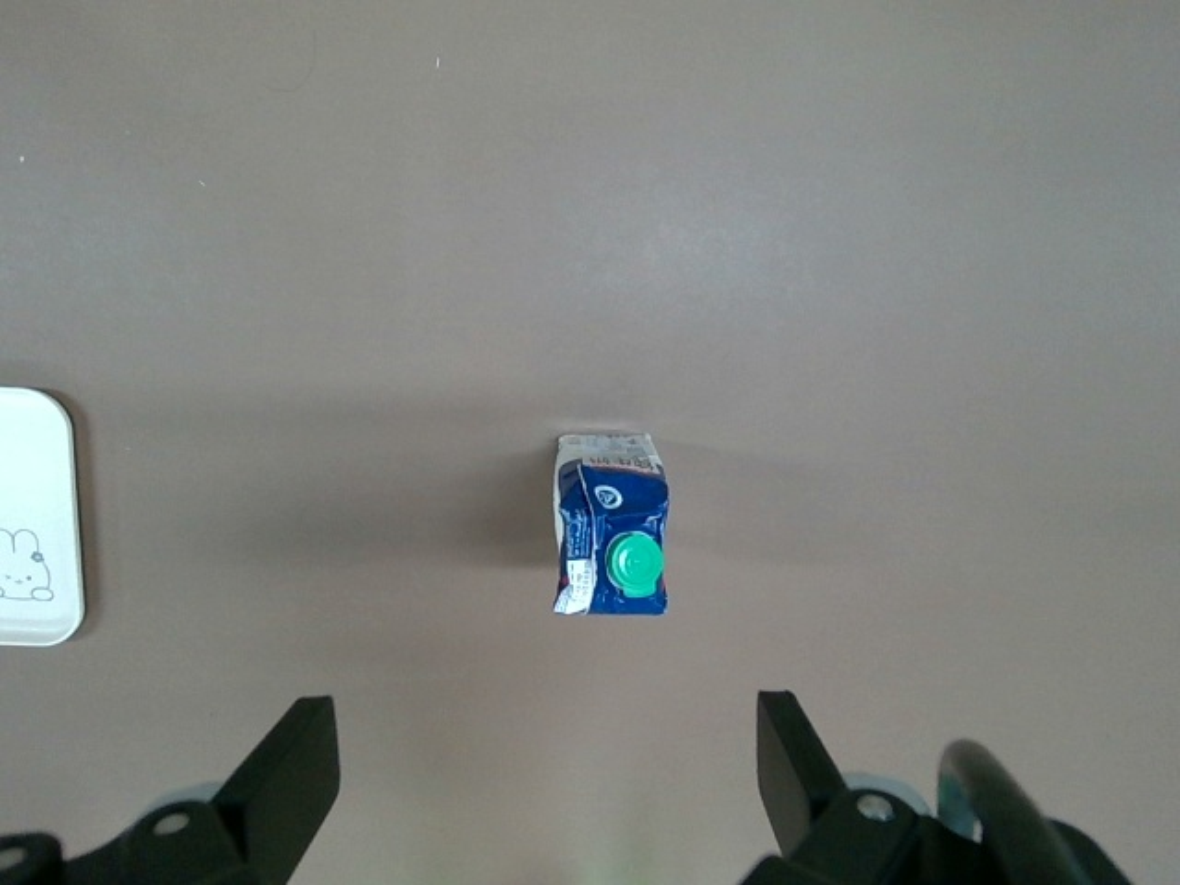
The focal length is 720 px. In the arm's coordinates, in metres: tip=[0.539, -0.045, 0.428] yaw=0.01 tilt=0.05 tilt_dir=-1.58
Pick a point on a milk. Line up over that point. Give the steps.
Milk: pixel (611, 524)
Where the gripper would land: (573, 462)
Offset right in the image ≈ 0.022 m
Offset up in the image ≈ -0.026 m
Image right, in the arm's axes = (cos(yaw), sin(yaw)) = (cos(0.01), sin(0.01)) = (1.000, 0.010)
Image up, in the arm's axes = (-sin(yaw), cos(yaw)) = (-0.010, 1.000)
Move = offset right · image right + offset up · image up = 0.022 · (1.000, 0.010) + (-0.026) · (-0.010, 1.000) = (0.022, -0.026) m
Goal = tip + move = (0.539, -0.045) + (0.022, -0.026) = (0.561, -0.071) m
Distance to move = √(0.022² + (-0.026)²) = 0.034 m
Lined up before moving (within 0.02 m)? 0.034 ≥ 0.02, so no
